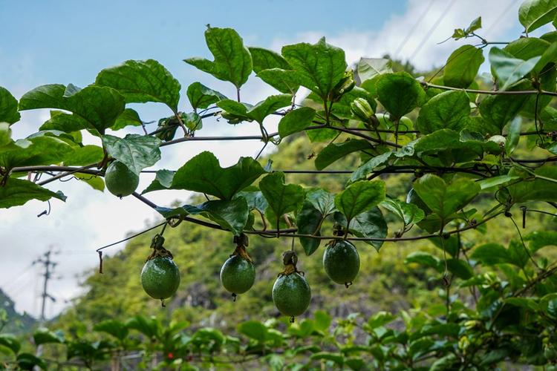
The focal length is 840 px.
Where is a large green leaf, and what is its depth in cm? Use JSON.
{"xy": [79, 104], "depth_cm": 105.9}
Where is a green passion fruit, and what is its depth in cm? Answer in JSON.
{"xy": [341, 262], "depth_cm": 117.0}
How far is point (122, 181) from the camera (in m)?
1.07
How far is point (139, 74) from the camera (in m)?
1.13
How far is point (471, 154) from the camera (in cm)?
119.2
